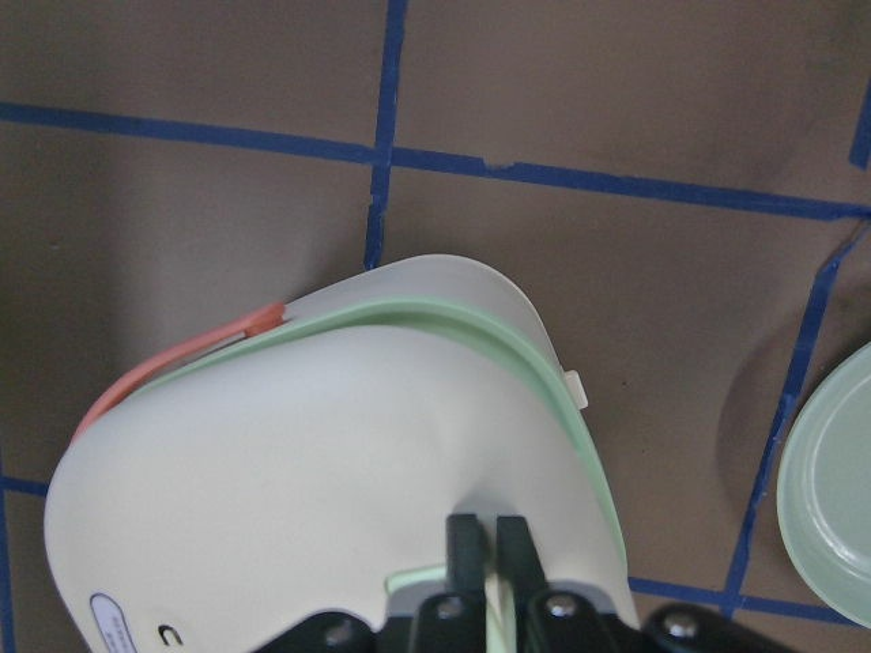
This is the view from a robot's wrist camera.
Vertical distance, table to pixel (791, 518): 1.7cm
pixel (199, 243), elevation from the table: 0.0cm
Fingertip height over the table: 22.1cm
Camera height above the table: 36.1cm
